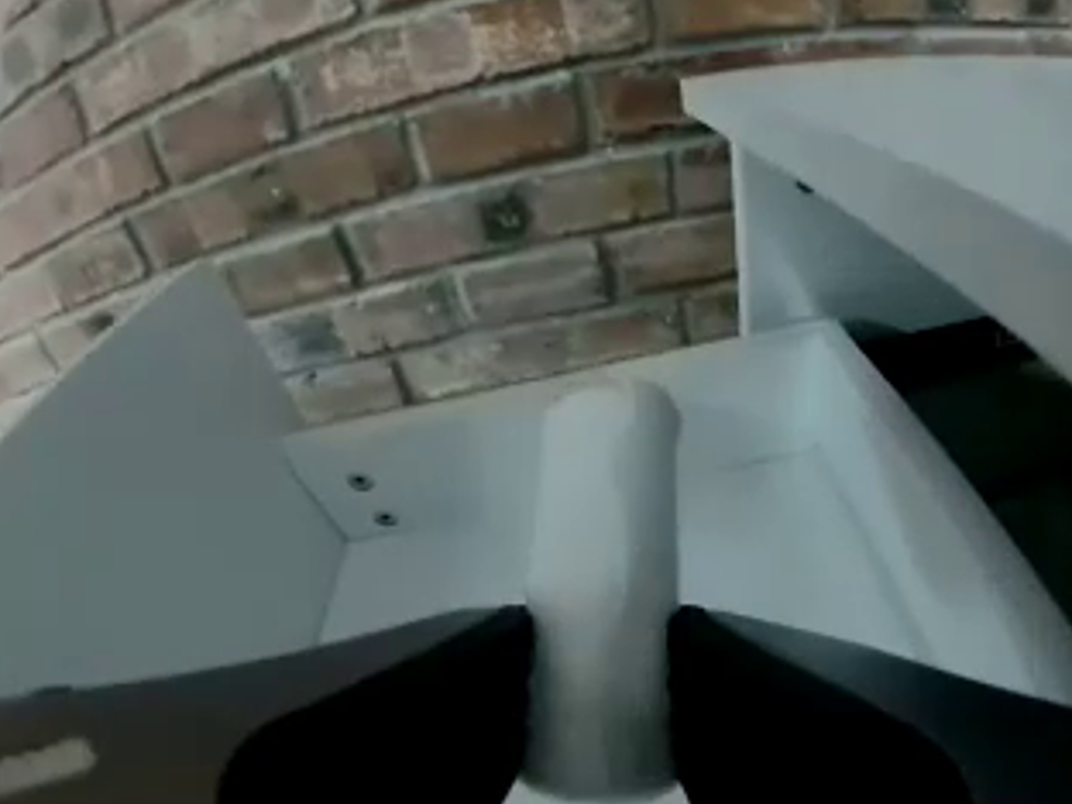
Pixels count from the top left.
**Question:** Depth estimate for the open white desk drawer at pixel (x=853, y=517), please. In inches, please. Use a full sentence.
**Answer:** The distance from the camera to the open white desk drawer at pixel (x=853, y=517) is 9.2 in.

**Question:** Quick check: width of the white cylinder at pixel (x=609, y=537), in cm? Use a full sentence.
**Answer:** The width across the white cylinder at pixel (x=609, y=537) works out to 3.0 cm.

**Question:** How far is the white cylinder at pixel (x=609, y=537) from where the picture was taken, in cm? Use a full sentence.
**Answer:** Measured from the camera, the white cylinder at pixel (x=609, y=537) is 9.8 cm away.

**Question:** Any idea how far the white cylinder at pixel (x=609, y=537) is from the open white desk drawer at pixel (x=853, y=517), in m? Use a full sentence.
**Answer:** The real-world distance between the white cylinder at pixel (x=609, y=537) and the open white desk drawer at pixel (x=853, y=517) is approximately 0.185 m.

